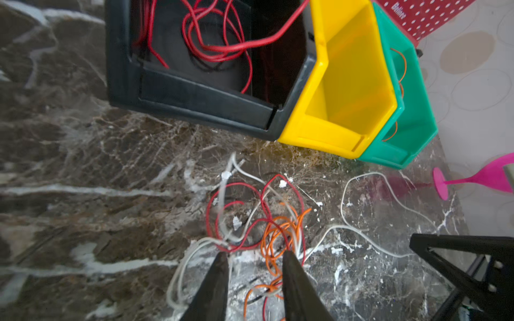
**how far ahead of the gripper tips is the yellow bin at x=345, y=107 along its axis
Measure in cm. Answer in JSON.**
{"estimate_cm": 16.9}

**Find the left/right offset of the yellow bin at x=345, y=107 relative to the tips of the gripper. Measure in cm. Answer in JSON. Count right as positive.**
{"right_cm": 11.5}

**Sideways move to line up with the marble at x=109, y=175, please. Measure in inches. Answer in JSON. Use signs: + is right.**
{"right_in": -3.7}

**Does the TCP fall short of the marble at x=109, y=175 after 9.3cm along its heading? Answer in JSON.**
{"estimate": false}

